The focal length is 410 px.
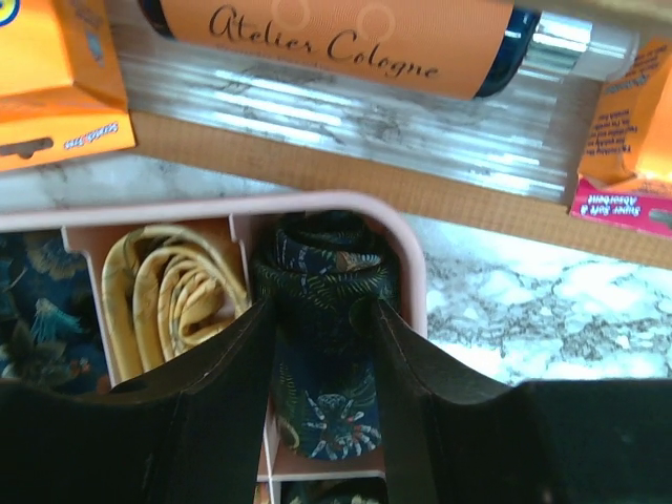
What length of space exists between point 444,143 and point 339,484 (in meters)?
0.166

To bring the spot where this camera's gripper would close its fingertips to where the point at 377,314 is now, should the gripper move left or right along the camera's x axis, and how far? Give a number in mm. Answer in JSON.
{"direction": "right", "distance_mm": 18}

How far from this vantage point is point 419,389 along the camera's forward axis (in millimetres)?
70

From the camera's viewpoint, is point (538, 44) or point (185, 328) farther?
point (185, 328)

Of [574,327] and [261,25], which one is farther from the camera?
[574,327]

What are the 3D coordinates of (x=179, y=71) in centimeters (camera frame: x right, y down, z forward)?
(-7.9, -9.2, 20.2)

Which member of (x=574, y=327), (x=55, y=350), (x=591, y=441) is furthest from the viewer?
(x=574, y=327)

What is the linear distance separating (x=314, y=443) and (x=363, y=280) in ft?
0.237

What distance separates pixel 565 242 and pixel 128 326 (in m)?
0.202

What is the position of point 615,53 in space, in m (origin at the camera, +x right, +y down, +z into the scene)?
(0.102, -0.075, 0.150)

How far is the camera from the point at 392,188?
0.191 m

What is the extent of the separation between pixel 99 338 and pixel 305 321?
0.305ft

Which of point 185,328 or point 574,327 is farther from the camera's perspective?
point 574,327

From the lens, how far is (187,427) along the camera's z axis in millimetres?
61

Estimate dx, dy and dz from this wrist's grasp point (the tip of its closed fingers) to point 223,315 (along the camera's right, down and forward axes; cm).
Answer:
(-5.2, 1.1, 5.7)

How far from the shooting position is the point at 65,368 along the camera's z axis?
166 mm

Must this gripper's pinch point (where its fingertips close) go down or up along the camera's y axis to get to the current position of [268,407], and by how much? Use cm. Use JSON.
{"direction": "down", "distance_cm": 4.3}

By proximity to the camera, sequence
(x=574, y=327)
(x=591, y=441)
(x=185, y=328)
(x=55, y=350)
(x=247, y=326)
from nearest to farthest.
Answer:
(x=591, y=441), (x=247, y=326), (x=55, y=350), (x=185, y=328), (x=574, y=327)

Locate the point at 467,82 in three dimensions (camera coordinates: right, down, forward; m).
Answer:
(0.047, -0.063, 0.148)

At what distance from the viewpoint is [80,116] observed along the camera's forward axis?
7.10 inches

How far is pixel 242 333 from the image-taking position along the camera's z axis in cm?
10.7

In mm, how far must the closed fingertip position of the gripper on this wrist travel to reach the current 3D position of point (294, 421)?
48

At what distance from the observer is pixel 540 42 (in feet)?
0.478

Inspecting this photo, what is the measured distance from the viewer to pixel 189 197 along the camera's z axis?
21.7 centimetres

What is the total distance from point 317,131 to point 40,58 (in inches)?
4.49

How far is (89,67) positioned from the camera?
0.509 feet

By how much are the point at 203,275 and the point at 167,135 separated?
0.066 metres
